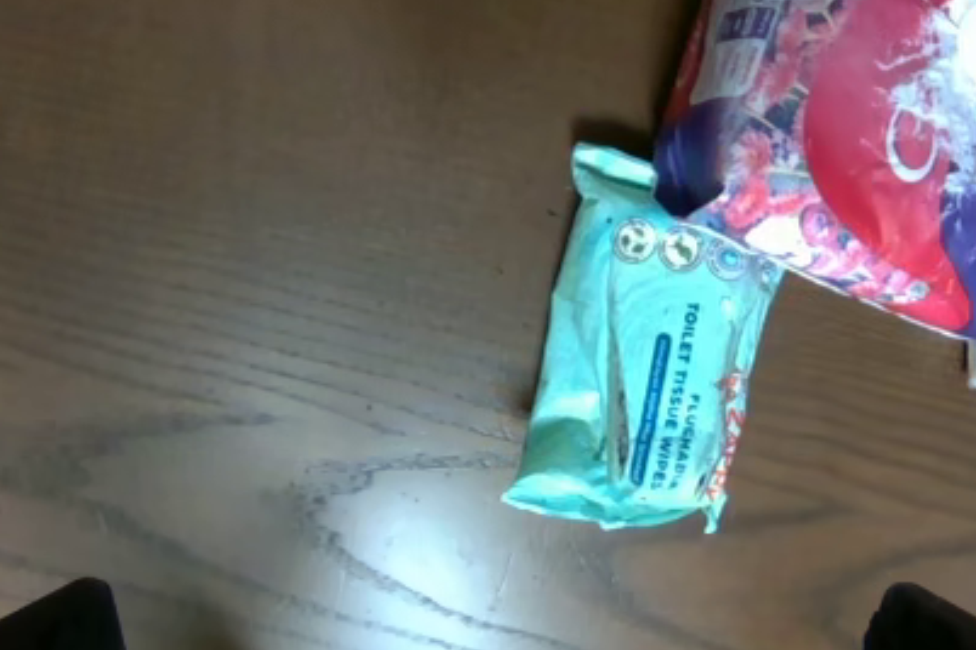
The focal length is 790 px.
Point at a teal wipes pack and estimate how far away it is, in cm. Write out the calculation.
Pixel: (664, 292)
Endpoints: (549, 327), (751, 367)
Apparent span = √((751 − 549)² + (367 − 327)²) = 206 px
Physical span ≈ 6.6 cm
Depth = focal length × physical span ÷ apparent span = 790 × 6.6 ÷ 206 = 25.3 cm
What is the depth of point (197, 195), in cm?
26.2
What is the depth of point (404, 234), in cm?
26.9
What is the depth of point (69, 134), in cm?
25.5
